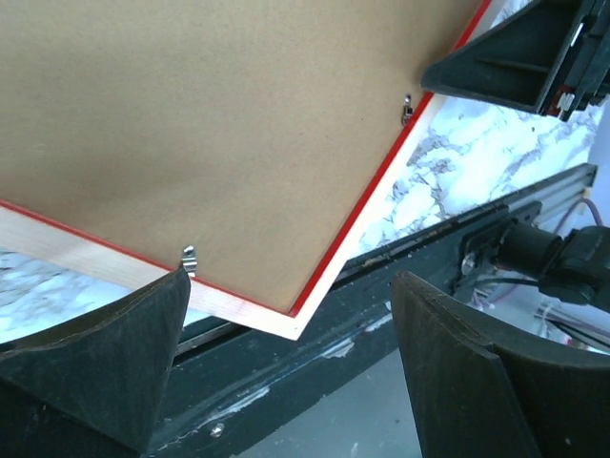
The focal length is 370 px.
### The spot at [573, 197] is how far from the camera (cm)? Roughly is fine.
~65 cm

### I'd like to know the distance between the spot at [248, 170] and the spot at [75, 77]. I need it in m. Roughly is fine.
~0.10 m

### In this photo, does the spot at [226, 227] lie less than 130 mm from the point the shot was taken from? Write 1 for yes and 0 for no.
0

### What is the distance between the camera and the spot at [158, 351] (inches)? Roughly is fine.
~5 in

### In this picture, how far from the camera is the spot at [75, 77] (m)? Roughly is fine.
~0.16 m

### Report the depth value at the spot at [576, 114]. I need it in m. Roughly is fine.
~0.52 m

